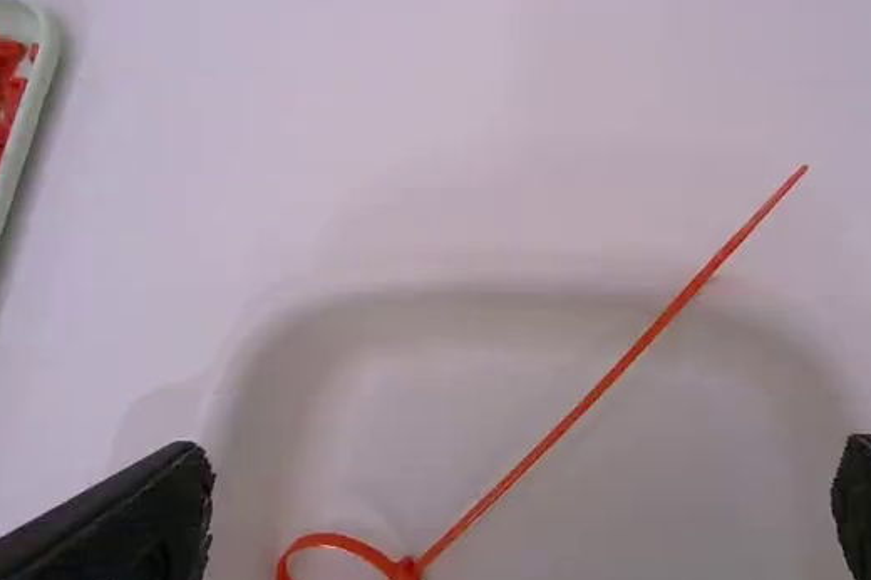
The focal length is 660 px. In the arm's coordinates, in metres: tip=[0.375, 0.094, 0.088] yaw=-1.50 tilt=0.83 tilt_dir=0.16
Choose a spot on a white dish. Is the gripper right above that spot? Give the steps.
White dish: pixel (9, 119)
Spot straight below the gripper: (568, 486)
Error right in the image ≈ -0.227 m
Error up in the image ≈ 0.144 m
Image right, in the arm's axes = (cos(yaw), sin(yaw)) = (cos(-1.50), sin(-1.50)) = (0.071, -0.997)
Image up, in the arm's axes = (-sin(yaw), cos(yaw)) = (0.997, 0.071)
Move = error right · image right + error up · image up = -0.227 · (0.071, -0.997) + 0.144 · (0.997, 0.071) = (0.127, 0.237) m
Target = tip + move = (0.375, 0.094) + (0.127, 0.237) = (0.502, 0.331) m
Distance to move = √(0.127² + 0.237²) = 0.269 m
Lined up (within 0.02 m)? 0.269 ≥ 0.02, so no
